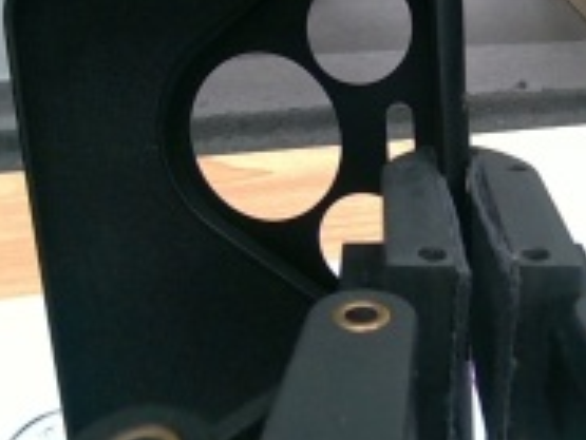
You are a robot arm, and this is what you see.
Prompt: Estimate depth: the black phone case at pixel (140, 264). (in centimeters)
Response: Somewhere near 15.8 cm.

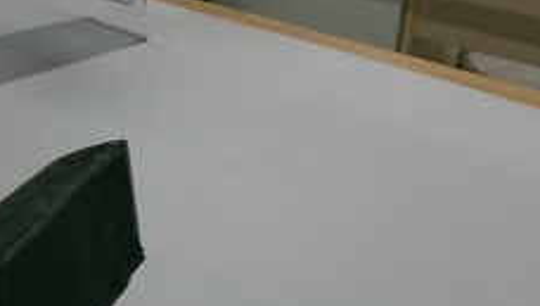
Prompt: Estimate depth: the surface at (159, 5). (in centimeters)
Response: Somewhere near 59.1 cm.

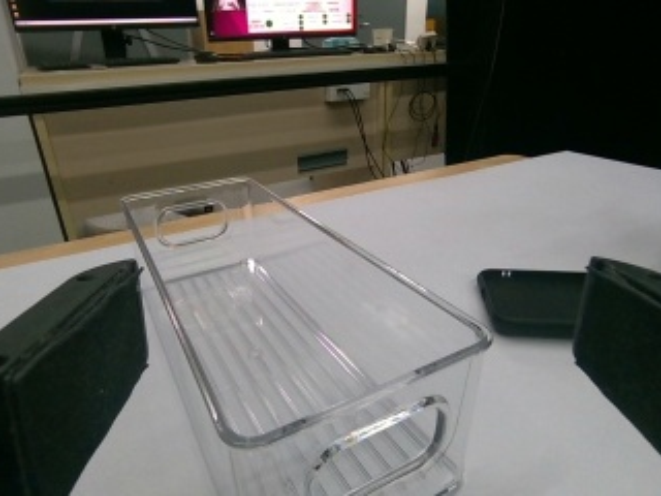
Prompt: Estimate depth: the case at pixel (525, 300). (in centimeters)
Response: Somewhere near 30.9 cm.

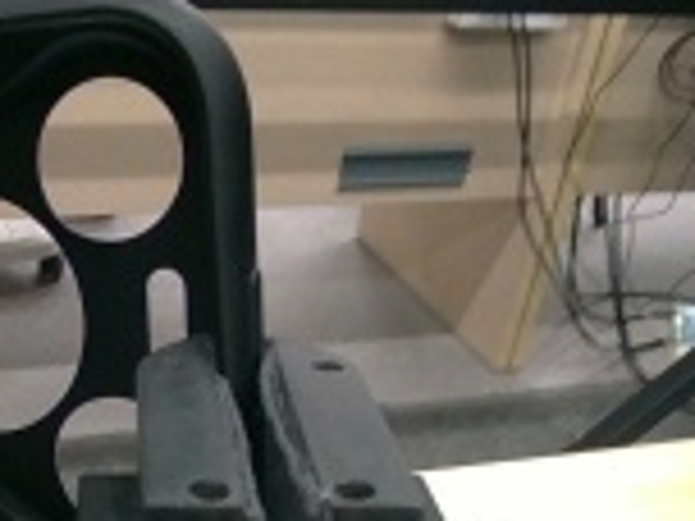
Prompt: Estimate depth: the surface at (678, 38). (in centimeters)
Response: Somewhere near 166.0 cm.

